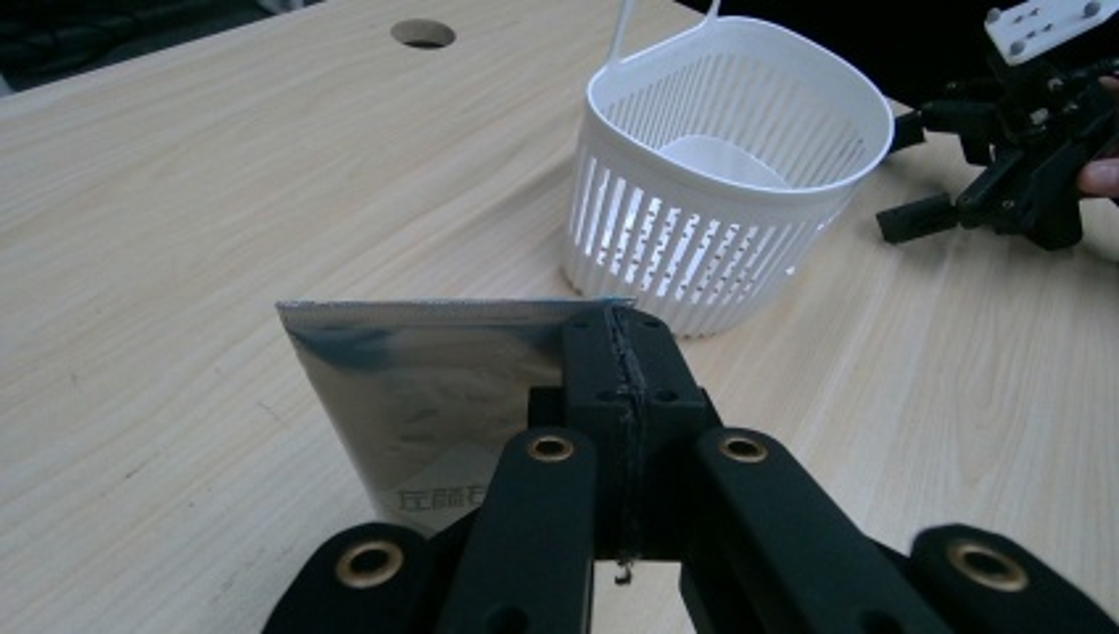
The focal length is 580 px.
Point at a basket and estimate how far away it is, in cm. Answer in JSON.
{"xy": [735, 133], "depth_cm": 34.8}
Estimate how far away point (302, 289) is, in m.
0.273
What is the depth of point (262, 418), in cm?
23.0
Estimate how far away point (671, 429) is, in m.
0.080
